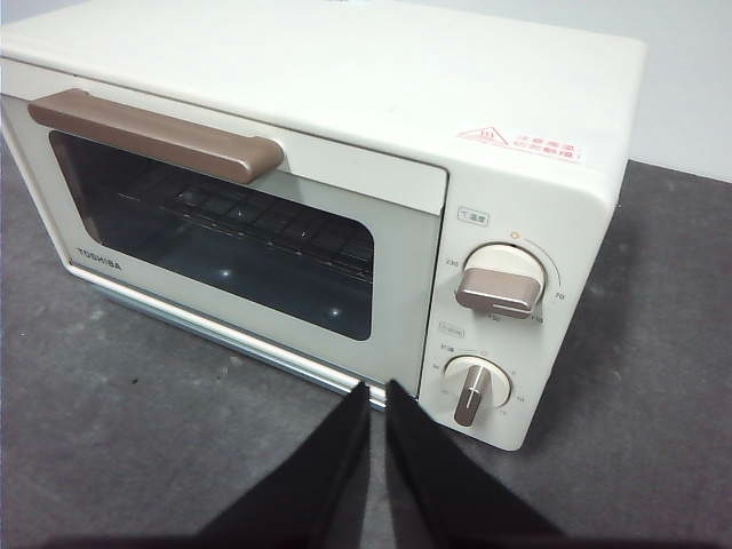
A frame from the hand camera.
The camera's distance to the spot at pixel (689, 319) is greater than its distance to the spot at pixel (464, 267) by 19.8 cm.
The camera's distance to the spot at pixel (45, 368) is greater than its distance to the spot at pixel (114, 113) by 11.6 cm.
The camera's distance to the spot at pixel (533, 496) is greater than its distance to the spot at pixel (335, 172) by 7.4 cm.
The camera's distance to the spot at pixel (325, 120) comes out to 22.8 cm.
